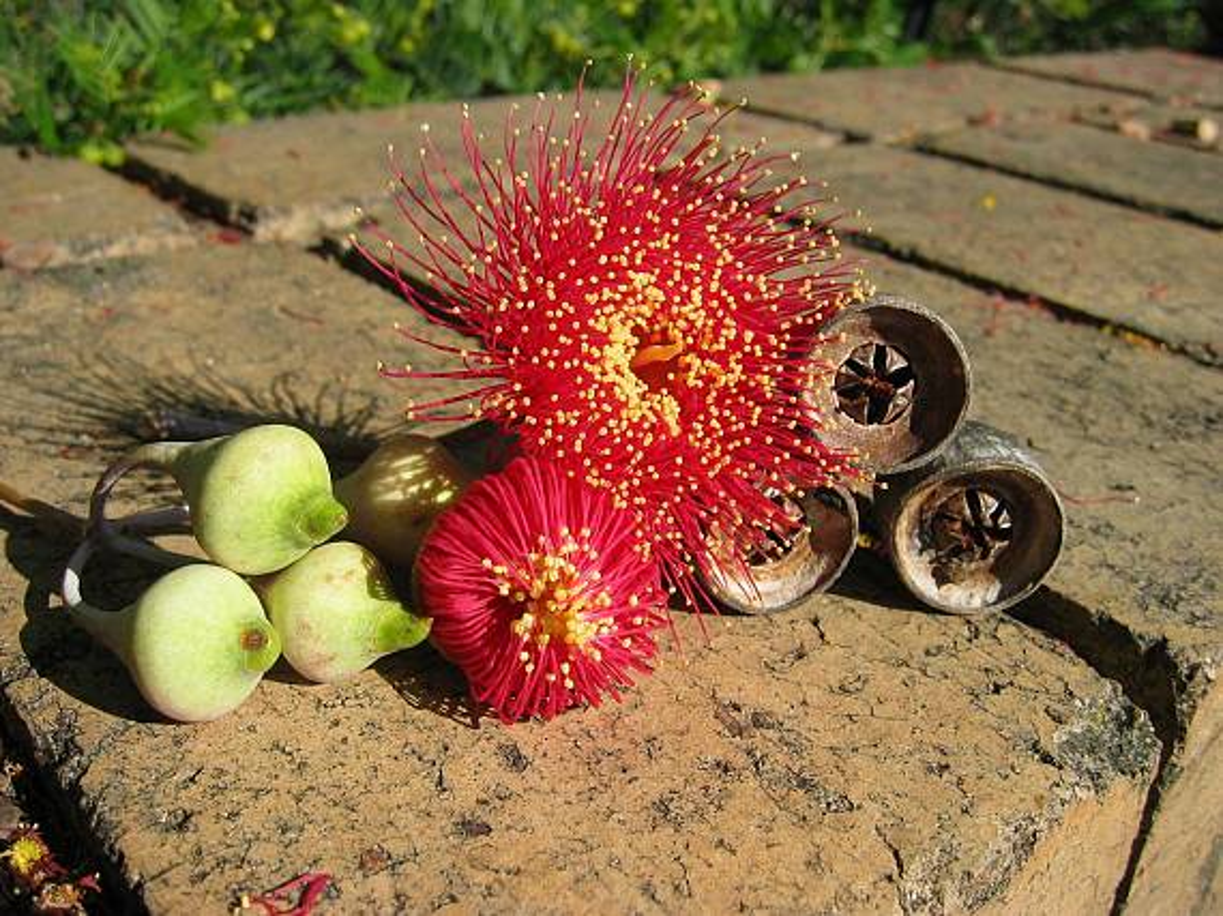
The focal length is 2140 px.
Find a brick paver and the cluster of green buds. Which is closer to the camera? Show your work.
Brick paver: pixel (917, 99), depth ~ 50.0 cm
Cluster of green buds: pixel (264, 563), depth ~ 22.2 cm
Comparison: 22.2 < 50.0
Answer: cluster of green buds
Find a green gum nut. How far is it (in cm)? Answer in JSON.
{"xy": [189, 642], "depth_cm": 21.4}
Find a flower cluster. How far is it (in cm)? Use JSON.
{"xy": [627, 333], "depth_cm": 22.9}
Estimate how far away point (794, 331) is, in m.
0.236
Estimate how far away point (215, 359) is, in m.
0.297
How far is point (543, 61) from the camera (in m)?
0.482
